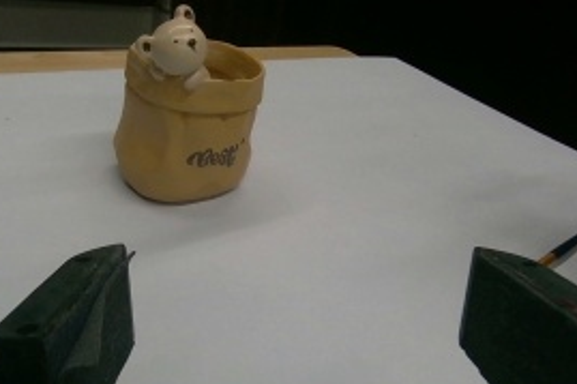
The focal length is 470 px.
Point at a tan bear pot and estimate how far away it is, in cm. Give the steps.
Position in the image: (183, 134)
Endpoints: (123, 111), (250, 131)
Apparent size = √((250 - 123)² + (131 - 111)²) = 129 px
Physical size ≈ 7.4 cm
Depth = focal length × physical size / apparent size = 470 × 7.4 / 129 = 27.0 cm
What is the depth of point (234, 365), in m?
0.20
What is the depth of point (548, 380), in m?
0.07
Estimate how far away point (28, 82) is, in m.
0.37
